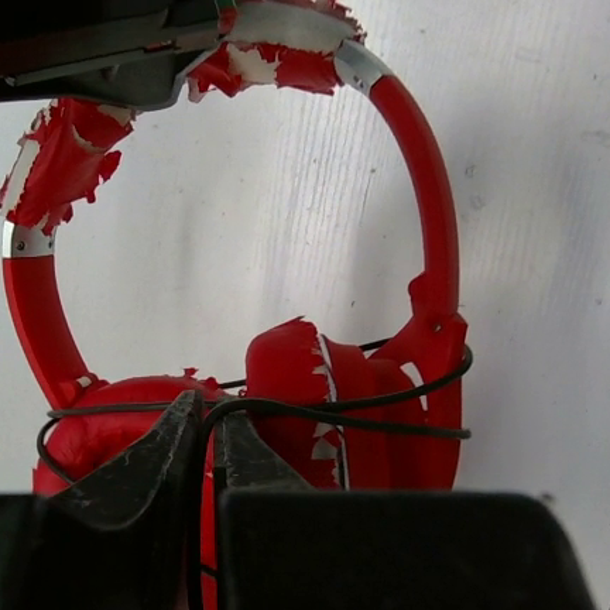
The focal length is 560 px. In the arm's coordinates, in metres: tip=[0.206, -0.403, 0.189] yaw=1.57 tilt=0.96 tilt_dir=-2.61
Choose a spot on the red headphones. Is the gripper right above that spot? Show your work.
Red headphones: at (291, 43)
Going straight down, the gripper lands at: (254, 393)
Offset right in the image ≈ 0.012 m
Offset up in the image ≈ 0.098 m
Image right, in the arm's axes = (cos(yaw), sin(yaw)) = (cos(1.57), sin(1.57)) = (0.001, 1.000)
Image up, in the arm's axes = (-sin(yaw), cos(yaw)) = (-1.000, 0.001)
Move = offset right × image right + offset up × image up = 0.012 × (0.001, 1.000) + 0.098 × (-1.000, 0.001) = (-0.098, 0.012) m
Target = tip + move = (0.206, -0.403) + (-0.098, 0.012) = (0.108, -0.391) m
Length of the move = √((-0.098)² + 0.012²) = 0.099 m
Lined up (within 0.02 m)? 0.099 ≥ 0.02, so no
